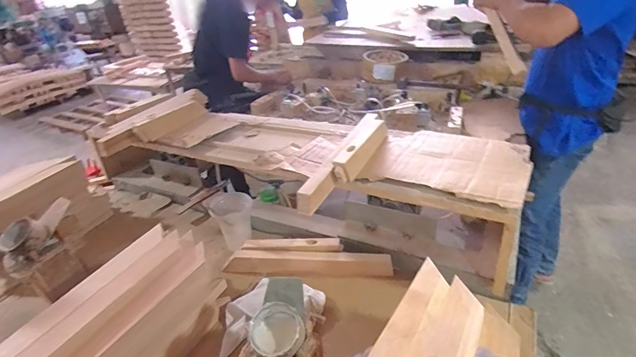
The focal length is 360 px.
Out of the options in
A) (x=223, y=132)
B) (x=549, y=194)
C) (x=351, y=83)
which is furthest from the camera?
(x=351, y=83)

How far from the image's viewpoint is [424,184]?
0.773 metres

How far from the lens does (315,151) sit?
962 millimetres

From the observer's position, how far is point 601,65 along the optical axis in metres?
1.150

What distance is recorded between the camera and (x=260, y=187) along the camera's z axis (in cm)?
256.2

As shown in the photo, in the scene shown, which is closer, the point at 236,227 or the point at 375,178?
the point at 375,178

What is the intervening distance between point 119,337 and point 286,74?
1.776 metres

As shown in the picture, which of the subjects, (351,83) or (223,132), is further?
(351,83)

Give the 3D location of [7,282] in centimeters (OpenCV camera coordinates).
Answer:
(-91.5, 30.7, 106.1)

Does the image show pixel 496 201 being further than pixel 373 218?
No

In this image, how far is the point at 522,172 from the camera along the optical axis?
2.513 feet

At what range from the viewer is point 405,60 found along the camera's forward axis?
2.050 m

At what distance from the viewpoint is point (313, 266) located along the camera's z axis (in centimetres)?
93.7

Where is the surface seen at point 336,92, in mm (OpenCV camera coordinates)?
(106, -487, 2026)

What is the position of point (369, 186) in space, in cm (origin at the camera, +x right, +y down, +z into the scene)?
(11.7, 1.7, 81.3)

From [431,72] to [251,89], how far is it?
105.3 cm

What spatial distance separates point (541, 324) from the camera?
5.150 ft

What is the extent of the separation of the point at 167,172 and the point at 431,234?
39.18 inches

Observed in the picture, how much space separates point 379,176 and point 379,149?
141mm

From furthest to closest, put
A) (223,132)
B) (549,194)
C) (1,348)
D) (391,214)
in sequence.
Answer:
(549,194) > (223,132) > (391,214) > (1,348)

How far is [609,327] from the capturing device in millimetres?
1548

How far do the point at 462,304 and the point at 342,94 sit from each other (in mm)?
1636

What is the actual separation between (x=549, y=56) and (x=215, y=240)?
1272 mm
